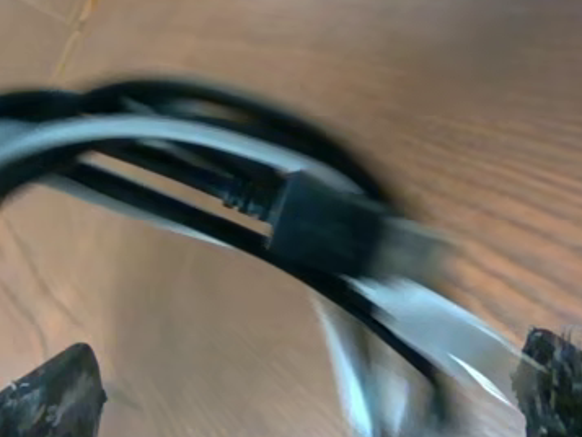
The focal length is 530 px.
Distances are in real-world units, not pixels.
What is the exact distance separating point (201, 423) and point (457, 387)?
197 millimetres

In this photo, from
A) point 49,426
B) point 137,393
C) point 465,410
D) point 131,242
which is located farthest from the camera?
point 131,242

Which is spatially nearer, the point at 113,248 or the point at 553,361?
the point at 553,361

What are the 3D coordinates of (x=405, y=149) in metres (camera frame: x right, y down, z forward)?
(0.071, -0.043, 0.327)

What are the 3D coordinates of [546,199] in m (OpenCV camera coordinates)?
(0.127, -0.009, 0.259)

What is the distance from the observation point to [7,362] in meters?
0.645

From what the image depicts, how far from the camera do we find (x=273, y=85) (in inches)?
17.37

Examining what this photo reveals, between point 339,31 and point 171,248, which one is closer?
point 339,31

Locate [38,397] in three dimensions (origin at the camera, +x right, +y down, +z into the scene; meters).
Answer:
(-0.035, 0.025, 0.075)

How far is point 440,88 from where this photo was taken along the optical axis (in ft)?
1.056

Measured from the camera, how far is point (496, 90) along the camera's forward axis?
296 millimetres

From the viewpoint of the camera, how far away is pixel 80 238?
0.606 metres

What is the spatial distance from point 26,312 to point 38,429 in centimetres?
64.6

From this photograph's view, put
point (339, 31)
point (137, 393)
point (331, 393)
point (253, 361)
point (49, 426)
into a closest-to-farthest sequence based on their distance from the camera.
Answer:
point (49, 426), point (331, 393), point (253, 361), point (339, 31), point (137, 393)

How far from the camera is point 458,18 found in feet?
1.078

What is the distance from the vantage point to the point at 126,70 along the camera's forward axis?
2.177 feet

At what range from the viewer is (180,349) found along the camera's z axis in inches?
16.63

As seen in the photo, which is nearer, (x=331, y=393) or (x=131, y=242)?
(x=331, y=393)

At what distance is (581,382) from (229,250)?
0.354 meters

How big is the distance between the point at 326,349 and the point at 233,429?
0.092 meters

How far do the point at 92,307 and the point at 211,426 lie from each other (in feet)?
0.748

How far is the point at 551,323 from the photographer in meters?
0.242

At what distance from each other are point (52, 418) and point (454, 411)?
225 mm
